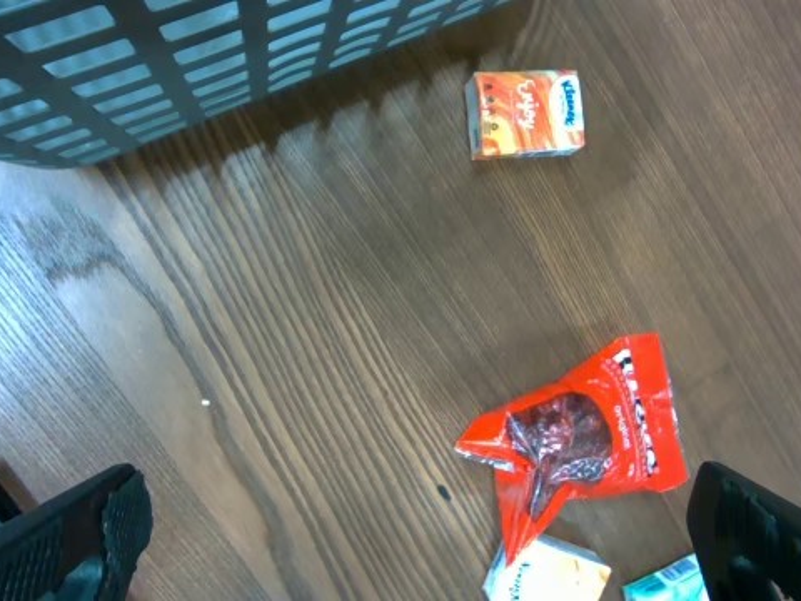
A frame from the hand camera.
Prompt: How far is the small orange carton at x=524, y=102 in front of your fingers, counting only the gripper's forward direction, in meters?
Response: roughly 0.301 meters

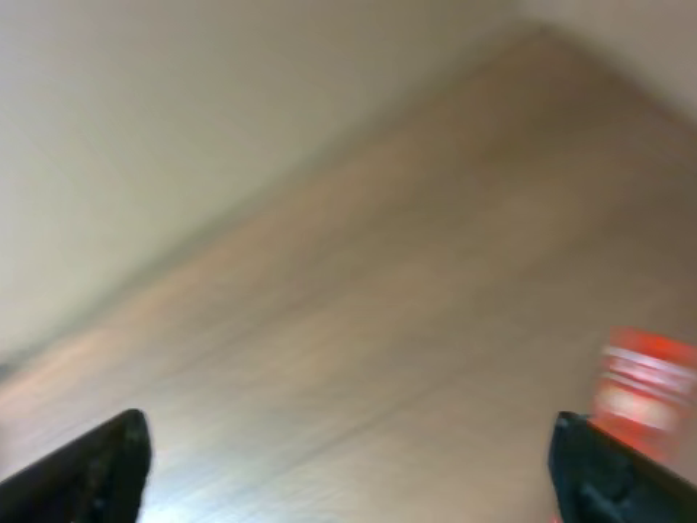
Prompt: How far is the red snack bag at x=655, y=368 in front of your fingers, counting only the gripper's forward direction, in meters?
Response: roughly 0.167 meters

